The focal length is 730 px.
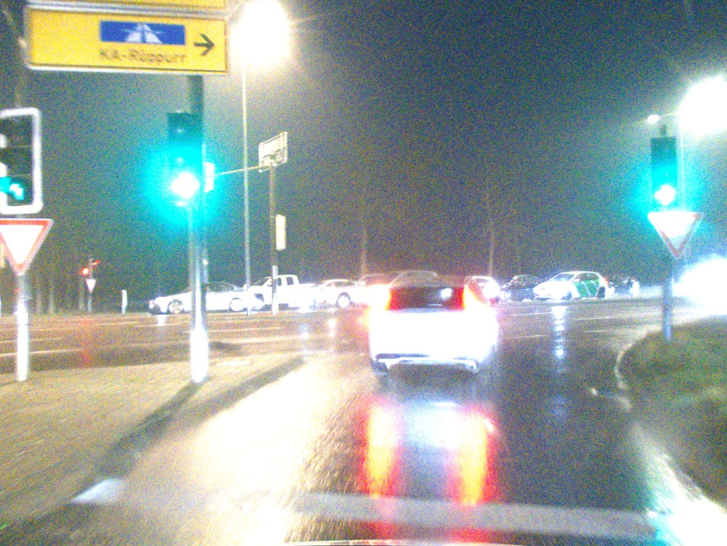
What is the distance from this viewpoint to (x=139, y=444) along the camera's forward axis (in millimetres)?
6432

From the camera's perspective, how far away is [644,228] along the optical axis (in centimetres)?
1234

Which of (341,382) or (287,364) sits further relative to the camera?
(287,364)

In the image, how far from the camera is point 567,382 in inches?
411

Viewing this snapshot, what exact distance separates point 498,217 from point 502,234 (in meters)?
1.78

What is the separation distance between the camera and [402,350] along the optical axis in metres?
10.1

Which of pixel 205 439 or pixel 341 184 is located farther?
pixel 341 184

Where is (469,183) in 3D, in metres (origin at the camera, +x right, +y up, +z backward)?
(7.57, 6.10, -52.36)

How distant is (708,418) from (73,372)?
27.4 feet

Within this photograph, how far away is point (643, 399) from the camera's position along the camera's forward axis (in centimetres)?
911

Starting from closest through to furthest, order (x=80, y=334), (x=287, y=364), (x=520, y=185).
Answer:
(x=287, y=364)
(x=80, y=334)
(x=520, y=185)

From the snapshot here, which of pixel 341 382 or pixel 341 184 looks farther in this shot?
pixel 341 184

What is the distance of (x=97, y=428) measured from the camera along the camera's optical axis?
6974 millimetres

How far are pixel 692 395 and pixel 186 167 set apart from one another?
262 inches

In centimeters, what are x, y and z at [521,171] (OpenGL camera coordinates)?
(1382, 847, -6438)

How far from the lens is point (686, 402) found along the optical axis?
25.4 ft

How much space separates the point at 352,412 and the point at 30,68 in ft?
18.5

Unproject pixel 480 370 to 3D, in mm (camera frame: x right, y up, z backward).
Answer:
(1624, -1285, -10206)

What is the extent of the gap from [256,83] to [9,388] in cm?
495

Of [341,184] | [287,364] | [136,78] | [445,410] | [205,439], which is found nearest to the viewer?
[205,439]

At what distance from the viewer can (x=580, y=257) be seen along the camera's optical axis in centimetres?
6789

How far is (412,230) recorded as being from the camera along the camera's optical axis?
61.6 meters

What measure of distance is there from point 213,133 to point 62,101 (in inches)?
76.0
